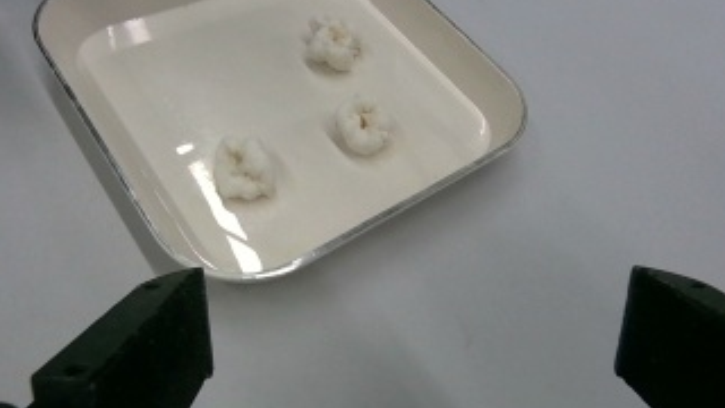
Is the width of the white lumpy morsel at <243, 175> over 1.4 in?
[A] No
[B] Yes
[A] No
The white lumpy morsel at <243, 175> needs to end up where the white tray at <184, 69> is; how far left/right, up/down and forward/back should it go by the camera's axes?
[A] right 1 in / up 2 in / forward 1 in
[B] left 1 in / up 2 in / forward 1 in
[C] left 1 in / down 2 in / forward 1 in
[D] right 1 in / down 2 in / forward 1 in
[B] left 1 in / up 2 in / forward 1 in
